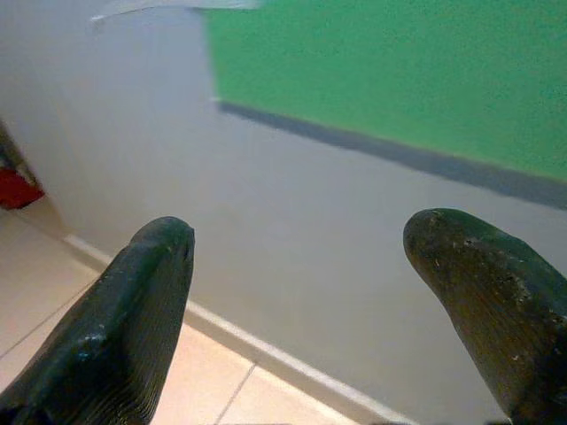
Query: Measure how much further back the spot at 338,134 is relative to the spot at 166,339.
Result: 24.0 cm
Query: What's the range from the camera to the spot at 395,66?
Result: 25.1 cm
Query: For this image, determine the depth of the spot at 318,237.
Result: 43.4 cm
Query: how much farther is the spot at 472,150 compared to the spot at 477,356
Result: 18.3 cm
